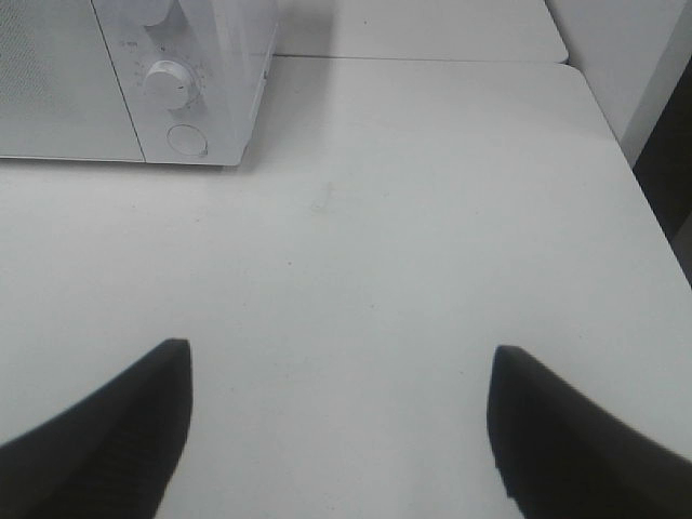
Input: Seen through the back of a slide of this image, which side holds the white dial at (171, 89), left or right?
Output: Right.
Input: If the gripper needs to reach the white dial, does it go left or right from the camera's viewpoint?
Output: Left.
